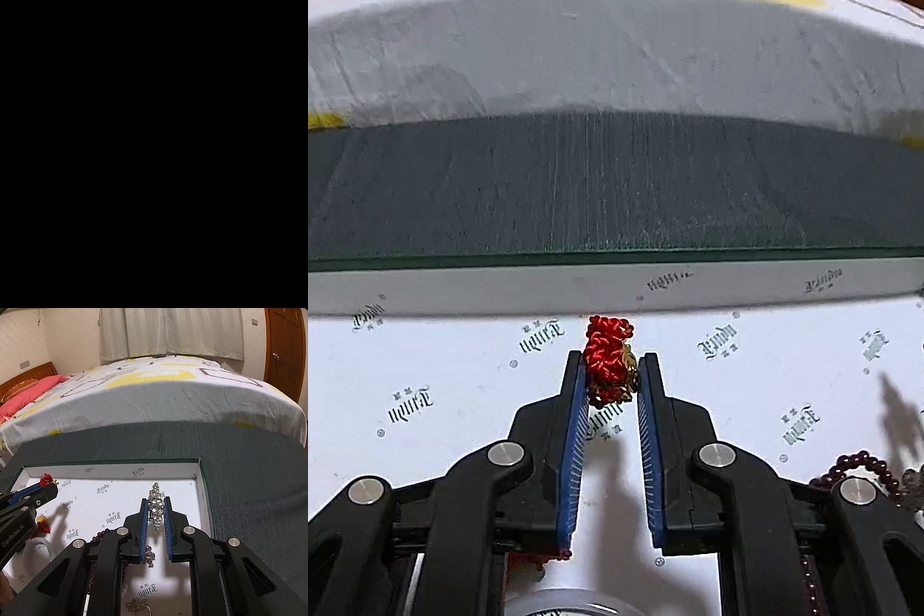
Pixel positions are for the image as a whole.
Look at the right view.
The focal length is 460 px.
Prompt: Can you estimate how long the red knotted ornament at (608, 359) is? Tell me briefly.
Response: around 2.4 centimetres

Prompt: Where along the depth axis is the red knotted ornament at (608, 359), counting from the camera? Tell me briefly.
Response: 11.5 centimetres or so.

